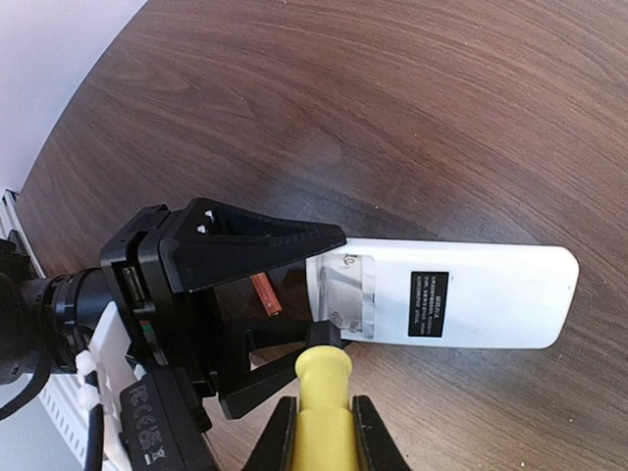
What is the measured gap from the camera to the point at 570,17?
0.678 feet

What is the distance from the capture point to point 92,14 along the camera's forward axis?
13.69 inches

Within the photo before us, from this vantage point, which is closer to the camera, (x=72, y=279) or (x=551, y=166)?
(x=72, y=279)

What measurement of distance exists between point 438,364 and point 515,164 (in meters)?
0.142

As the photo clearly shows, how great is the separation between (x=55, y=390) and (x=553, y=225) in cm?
49.1

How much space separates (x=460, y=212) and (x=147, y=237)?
18.0 centimetres

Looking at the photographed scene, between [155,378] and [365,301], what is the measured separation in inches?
3.93

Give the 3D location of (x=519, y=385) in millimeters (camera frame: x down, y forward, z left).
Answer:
(94, 166, -125)

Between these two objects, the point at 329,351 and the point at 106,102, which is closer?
the point at 329,351

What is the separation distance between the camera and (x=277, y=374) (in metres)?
0.153

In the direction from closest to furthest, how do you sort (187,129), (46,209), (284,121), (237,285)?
(237,285), (284,121), (187,129), (46,209)

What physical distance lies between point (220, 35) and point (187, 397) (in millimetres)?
348

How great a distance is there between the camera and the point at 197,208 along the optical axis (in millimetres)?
146

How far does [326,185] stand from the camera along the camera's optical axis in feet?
0.756

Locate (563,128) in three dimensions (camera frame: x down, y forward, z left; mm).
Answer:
(-78, 192, -182)

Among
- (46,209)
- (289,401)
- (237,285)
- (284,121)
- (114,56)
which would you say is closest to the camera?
(289,401)

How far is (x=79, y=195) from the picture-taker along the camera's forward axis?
311mm

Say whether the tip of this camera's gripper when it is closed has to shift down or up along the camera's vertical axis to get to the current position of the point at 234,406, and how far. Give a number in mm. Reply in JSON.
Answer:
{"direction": "down", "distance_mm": 30}

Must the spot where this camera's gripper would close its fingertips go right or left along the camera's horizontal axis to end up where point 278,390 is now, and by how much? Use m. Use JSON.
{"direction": "left", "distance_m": 0.022}

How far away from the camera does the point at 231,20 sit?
0.308 metres

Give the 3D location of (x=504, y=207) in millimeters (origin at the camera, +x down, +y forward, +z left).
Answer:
(-17, 194, -122)

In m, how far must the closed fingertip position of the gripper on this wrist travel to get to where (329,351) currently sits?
0.019

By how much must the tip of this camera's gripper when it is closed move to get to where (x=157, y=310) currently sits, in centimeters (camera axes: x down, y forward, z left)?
(-2.4, 2.7, 6.5)

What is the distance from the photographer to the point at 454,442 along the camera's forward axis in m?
0.169

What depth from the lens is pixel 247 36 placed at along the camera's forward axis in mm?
292

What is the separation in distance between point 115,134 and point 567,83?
1.459 feet

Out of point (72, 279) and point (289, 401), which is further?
point (72, 279)
